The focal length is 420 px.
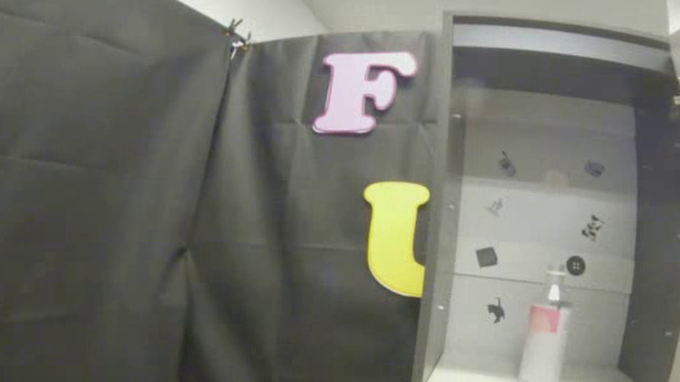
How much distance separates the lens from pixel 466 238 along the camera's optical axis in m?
0.735

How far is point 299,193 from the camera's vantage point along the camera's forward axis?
107.8 cm

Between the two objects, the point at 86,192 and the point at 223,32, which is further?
the point at 223,32

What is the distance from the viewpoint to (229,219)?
1096 mm

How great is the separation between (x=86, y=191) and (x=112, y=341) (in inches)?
16.34

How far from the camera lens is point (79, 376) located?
725 millimetres

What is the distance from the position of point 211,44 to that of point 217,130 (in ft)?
1.212

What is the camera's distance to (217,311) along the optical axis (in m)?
1.026

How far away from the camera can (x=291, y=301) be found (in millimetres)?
975

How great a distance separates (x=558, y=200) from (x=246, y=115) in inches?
34.97

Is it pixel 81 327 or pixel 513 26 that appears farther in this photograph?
pixel 81 327

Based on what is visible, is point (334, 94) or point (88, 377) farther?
point (334, 94)

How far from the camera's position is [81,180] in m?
0.854

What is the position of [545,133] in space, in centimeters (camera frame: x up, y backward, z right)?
(15.4, -75.2, 39.9)

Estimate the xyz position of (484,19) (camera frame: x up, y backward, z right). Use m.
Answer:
(0.308, -0.548, 0.201)

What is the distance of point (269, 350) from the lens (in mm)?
950

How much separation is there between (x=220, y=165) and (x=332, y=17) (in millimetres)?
2258

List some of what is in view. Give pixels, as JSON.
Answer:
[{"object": "grey cabinet", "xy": [452, 215]}, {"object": "white pump bottle", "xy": [545, 338]}]
